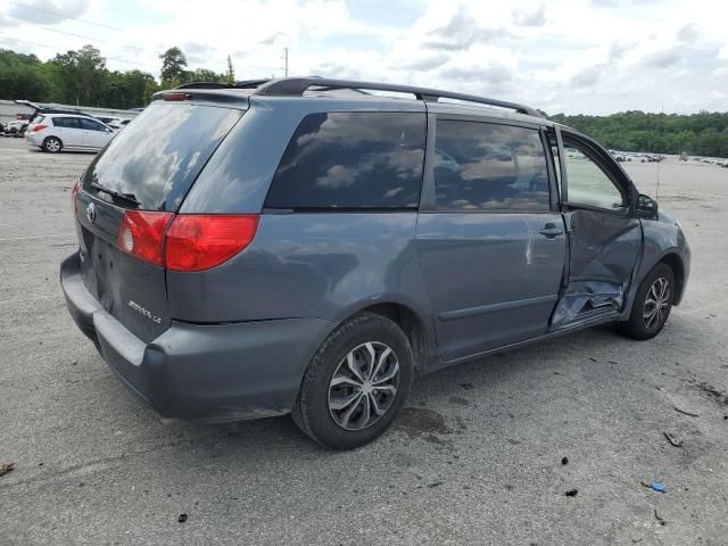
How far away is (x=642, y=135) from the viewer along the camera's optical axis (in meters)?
45.1

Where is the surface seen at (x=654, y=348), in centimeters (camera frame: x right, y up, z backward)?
(236, -61, -495)

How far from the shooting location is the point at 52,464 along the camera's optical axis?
2.85 metres

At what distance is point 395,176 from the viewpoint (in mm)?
3117

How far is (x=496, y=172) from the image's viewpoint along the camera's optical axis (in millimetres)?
3650

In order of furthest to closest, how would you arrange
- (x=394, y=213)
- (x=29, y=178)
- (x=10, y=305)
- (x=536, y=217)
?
(x=29, y=178)
(x=10, y=305)
(x=536, y=217)
(x=394, y=213)

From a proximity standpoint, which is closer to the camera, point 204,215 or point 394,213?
point 204,215

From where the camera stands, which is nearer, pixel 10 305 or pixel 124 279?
pixel 124 279

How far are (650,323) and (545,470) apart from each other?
258 centimetres

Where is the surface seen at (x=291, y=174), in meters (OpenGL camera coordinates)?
(-0.32, 0.44, -2.74)

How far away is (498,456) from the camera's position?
3156 millimetres

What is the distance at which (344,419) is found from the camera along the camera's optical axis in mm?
3064

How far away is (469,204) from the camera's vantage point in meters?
3.46

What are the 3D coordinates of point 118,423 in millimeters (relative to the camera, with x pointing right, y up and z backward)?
(-1302, -801, -3244)

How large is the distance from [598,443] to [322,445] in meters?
1.53

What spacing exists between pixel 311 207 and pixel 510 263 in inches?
56.7

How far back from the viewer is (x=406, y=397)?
3311mm

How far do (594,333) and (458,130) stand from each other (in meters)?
2.67

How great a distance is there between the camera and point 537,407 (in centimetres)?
375

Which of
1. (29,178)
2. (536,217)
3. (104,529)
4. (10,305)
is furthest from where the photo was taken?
(29,178)

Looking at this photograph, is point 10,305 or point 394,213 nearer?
point 394,213

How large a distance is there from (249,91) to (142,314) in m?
1.16

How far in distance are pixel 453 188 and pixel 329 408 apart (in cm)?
137
